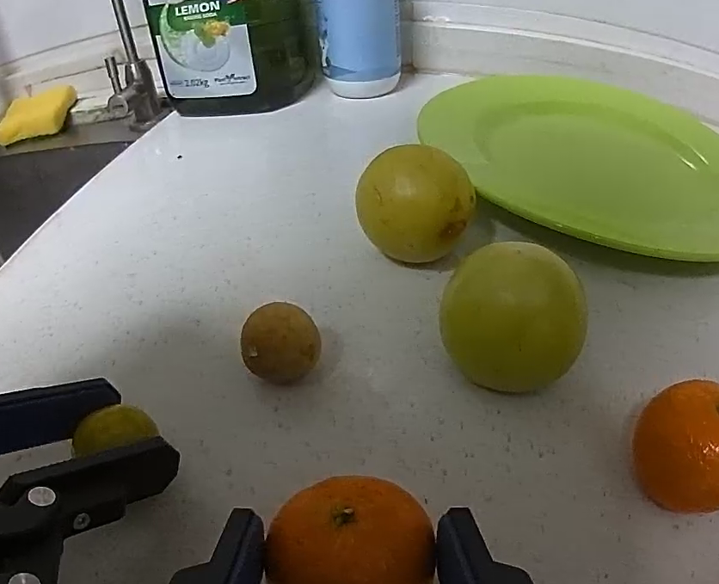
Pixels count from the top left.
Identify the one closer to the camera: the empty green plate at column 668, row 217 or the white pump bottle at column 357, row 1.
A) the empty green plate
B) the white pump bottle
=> A
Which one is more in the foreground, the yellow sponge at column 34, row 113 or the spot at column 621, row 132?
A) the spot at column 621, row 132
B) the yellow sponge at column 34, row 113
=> A
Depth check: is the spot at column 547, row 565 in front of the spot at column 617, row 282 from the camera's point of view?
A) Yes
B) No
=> A
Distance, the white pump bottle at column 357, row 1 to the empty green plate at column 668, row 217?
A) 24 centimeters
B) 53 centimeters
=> A
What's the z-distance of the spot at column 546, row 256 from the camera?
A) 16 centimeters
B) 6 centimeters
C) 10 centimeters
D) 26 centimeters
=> A
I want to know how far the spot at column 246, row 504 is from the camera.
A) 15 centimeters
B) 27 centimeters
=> A
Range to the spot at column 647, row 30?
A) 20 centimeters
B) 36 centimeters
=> B
